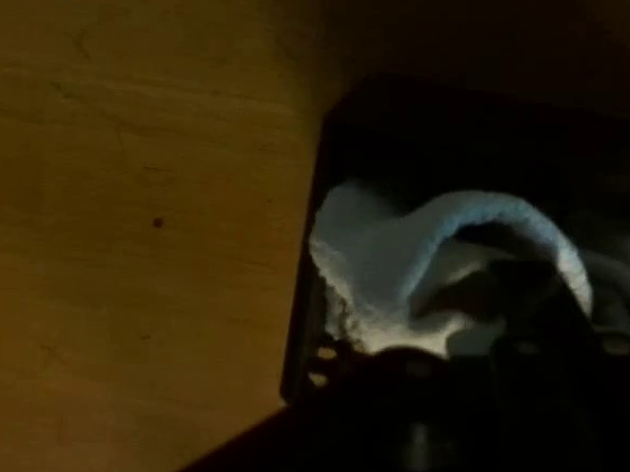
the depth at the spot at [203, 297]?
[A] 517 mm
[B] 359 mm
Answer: B
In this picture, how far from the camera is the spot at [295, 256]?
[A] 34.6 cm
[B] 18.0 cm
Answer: A
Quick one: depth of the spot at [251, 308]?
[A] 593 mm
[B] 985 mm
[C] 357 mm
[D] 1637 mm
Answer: C
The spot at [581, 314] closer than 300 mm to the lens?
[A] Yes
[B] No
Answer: A
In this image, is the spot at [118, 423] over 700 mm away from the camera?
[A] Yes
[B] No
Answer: B
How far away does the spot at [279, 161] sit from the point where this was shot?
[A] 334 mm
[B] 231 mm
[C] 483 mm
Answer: A
